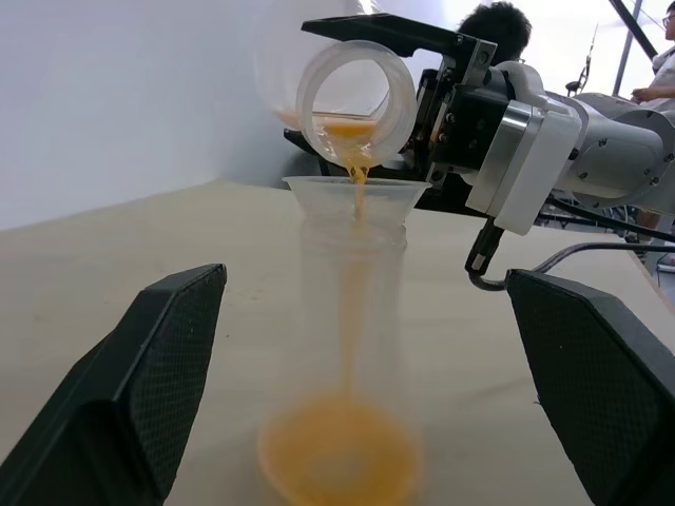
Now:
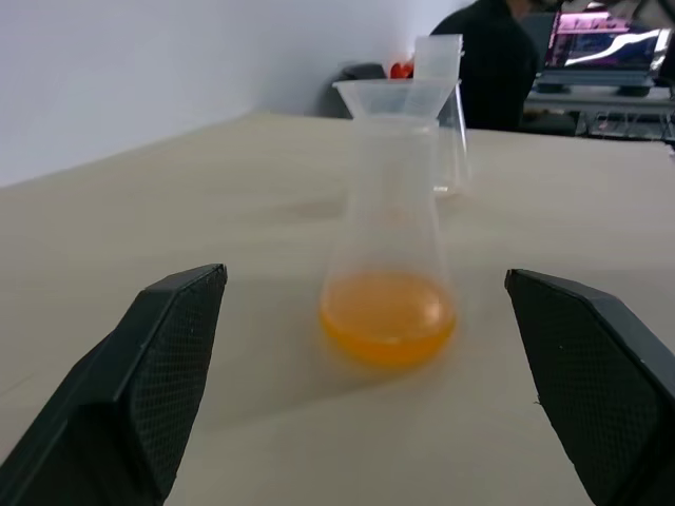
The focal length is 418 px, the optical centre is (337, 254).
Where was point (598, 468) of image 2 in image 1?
on the gripper
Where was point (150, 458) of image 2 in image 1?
on the gripper
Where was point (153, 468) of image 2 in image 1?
on the gripper
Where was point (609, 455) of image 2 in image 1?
on the gripper
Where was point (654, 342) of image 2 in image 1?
on the gripper
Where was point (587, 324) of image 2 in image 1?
on the gripper
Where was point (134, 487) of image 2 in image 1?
on the gripper
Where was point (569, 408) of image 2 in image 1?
on the gripper
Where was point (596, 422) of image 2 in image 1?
on the gripper
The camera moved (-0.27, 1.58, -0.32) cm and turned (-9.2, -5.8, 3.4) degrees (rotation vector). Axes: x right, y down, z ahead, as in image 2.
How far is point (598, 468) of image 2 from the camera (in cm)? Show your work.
In image 1: it moves with the camera, so can't triangulate
Estimated depth ≈ 6.8 cm
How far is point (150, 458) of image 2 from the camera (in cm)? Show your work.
In image 1: it moves with the camera, so can't triangulate
Estimated depth ≈ 6.2 cm
